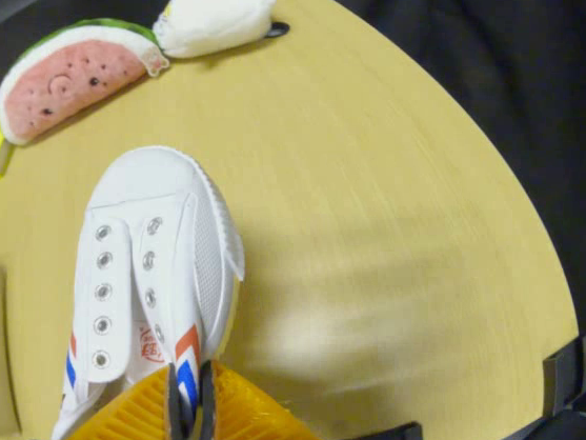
Q: Depth-wise, which is further back, the plush watermelon slice near column 77, row 78 or the bench near column 382, row 231?
A: The plush watermelon slice, it's more distant.
Q: how far away is the white plush near column 216, row 15 from the camera in this shot
A rough figure will do.
A: Roughly 367 millimeters from the viewpoint.
Q: What depth does the camera see the surface at column 486, row 276 at? A rough figure will do.
A: The camera is 261 millimeters from the surface at column 486, row 276.
Q: Tell me the distance from the camera to the surface at column 44, row 337. A rough figure will do.
A: About 269 millimeters from the camera.
Q: Please tell me whether the surface at column 155, row 60 or the surface at column 363, row 283 is farther from the camera.
A: That's the surface at column 155, row 60.
